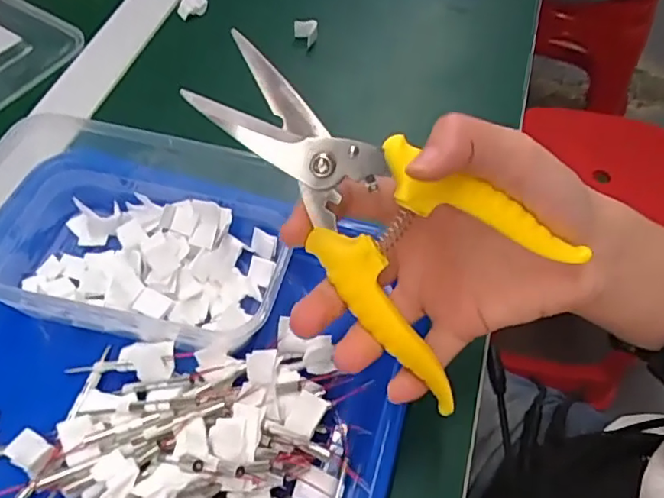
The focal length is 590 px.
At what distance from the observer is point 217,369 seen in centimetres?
29.0

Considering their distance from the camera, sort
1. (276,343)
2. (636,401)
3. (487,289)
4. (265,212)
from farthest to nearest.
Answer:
1. (636,401)
2. (265,212)
3. (276,343)
4. (487,289)

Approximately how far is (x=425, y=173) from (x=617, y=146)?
68.4 cm

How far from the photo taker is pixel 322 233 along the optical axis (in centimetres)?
24.8

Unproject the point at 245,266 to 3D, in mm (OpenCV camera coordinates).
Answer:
(-51, 11, 356)

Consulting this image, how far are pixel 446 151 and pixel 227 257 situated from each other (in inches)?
6.75

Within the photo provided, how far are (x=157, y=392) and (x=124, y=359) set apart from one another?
0.026 m

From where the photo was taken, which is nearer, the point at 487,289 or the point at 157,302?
the point at 487,289

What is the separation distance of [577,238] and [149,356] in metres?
0.211

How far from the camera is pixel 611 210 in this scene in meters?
0.257

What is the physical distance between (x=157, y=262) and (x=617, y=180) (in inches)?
27.30

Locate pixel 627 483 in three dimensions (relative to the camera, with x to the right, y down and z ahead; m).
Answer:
(0.176, 0.140, 0.339)

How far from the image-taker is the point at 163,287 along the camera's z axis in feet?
1.062

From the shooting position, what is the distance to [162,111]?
20.58 inches

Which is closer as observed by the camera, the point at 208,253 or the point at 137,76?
the point at 208,253

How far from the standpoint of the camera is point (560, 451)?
15.51 inches

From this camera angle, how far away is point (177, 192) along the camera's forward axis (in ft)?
1.156

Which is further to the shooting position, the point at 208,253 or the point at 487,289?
the point at 208,253

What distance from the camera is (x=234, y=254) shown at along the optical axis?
1.138 feet

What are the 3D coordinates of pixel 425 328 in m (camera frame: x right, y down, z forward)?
(0.044, 0.038, 0.275)

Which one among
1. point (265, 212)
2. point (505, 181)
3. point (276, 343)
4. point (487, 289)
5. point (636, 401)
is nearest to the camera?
point (505, 181)

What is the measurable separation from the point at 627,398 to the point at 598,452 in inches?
4.57

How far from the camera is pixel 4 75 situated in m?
0.444
